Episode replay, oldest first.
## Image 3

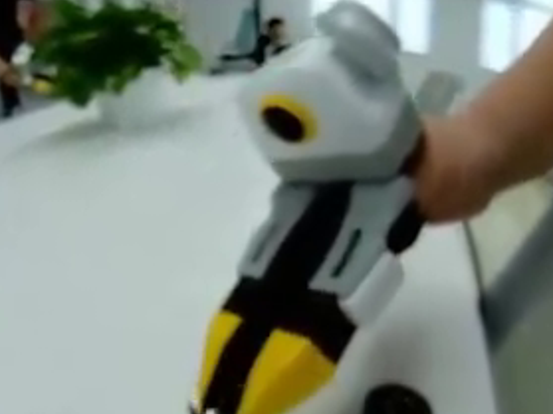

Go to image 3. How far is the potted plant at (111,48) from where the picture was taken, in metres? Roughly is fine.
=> around 0.73 meters
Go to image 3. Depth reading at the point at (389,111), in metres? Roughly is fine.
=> around 0.18 meters
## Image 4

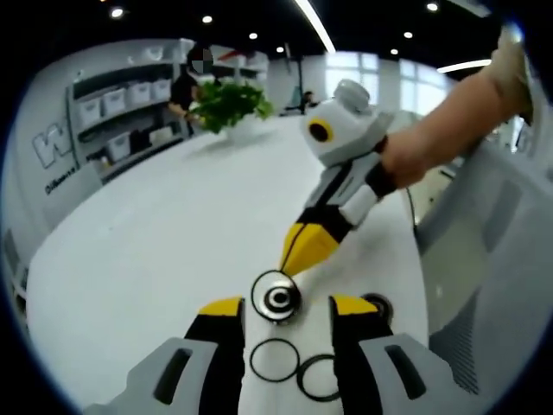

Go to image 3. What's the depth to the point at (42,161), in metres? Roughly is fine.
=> around 0.66 meters
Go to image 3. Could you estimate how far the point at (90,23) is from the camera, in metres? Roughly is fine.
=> around 0.73 meters
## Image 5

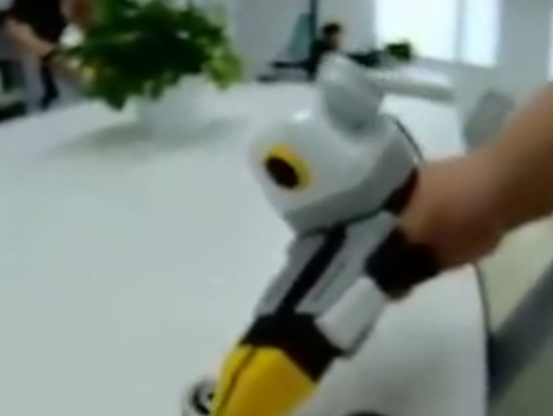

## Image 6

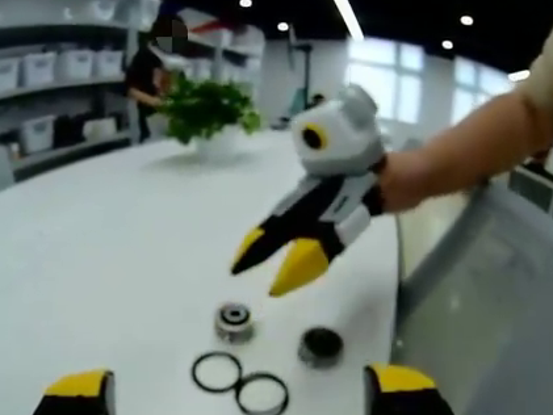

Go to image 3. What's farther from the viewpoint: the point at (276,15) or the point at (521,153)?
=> the point at (276,15)
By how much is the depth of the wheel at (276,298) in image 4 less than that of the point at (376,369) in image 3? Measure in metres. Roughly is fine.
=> 0.10 meters
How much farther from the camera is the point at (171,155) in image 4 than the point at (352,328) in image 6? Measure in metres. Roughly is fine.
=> 0.49 meters
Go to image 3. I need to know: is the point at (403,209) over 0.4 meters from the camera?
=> no
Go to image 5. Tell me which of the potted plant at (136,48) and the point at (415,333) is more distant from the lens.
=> the potted plant at (136,48)
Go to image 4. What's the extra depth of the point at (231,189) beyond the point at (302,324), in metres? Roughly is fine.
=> around 0.23 meters
